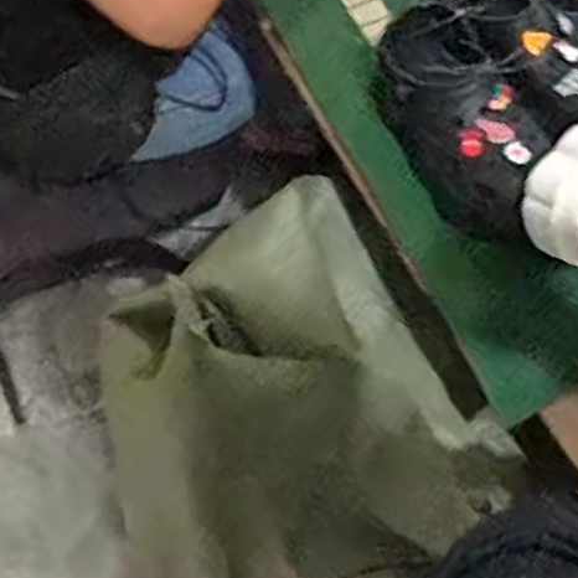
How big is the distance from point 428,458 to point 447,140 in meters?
0.289

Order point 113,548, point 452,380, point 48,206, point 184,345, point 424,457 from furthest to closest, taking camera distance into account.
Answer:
1. point 113,548
2. point 48,206
3. point 452,380
4. point 424,457
5. point 184,345

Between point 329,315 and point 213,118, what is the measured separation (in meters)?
0.367

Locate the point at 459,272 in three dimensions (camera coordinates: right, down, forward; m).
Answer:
(0.154, -0.015, 0.770)

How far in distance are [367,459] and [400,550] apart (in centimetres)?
8.3

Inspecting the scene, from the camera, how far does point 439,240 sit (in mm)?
779

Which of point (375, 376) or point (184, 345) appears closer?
point (184, 345)

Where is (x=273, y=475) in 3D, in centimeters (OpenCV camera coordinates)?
(-1.3, 16.2, 76.6)

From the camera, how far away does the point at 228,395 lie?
0.746 meters

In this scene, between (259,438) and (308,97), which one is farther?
(308,97)

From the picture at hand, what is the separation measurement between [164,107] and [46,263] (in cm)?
25.4

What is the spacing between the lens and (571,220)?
66.6 centimetres

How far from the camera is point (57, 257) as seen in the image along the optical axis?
1.118m

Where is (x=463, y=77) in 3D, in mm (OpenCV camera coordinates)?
(155, -188, 746)

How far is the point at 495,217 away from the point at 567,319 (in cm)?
10.7

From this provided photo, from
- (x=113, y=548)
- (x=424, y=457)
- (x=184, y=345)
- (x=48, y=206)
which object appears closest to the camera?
(x=184, y=345)

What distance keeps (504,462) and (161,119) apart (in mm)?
579

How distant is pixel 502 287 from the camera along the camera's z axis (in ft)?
2.475

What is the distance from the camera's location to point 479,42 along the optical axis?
0.760 metres

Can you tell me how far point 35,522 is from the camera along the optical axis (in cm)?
132.1

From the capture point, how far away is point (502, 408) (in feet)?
2.484

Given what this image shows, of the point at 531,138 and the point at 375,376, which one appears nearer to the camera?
the point at 531,138

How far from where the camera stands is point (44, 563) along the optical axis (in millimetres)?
1303
